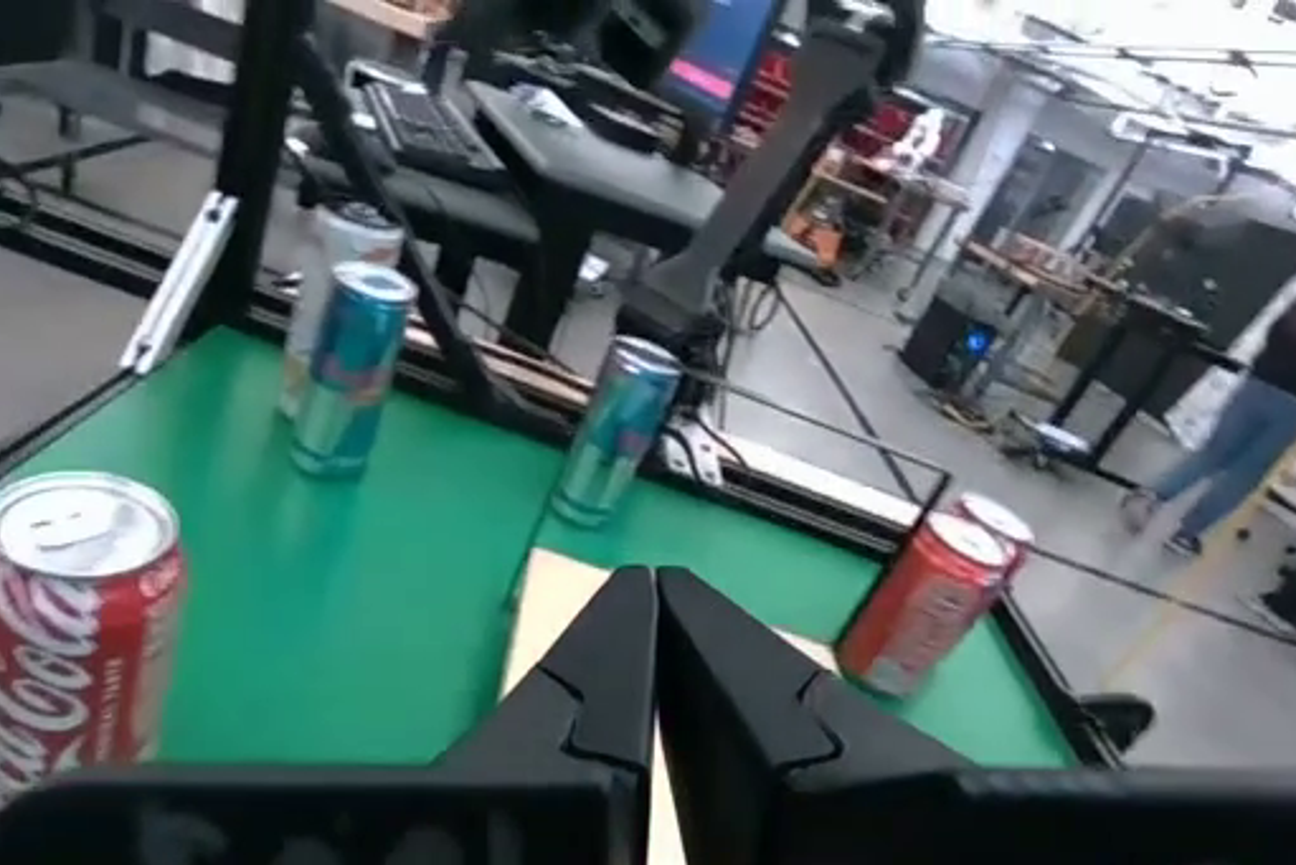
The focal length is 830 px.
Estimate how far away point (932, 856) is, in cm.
4.0
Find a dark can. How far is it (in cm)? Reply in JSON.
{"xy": [374, 292], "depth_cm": 49.3}
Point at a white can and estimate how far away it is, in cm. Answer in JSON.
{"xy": [356, 232], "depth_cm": 52.1}
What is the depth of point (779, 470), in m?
0.796
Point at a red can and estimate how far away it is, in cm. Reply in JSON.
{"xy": [74, 561], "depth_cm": 25.1}
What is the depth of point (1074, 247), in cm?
465.2
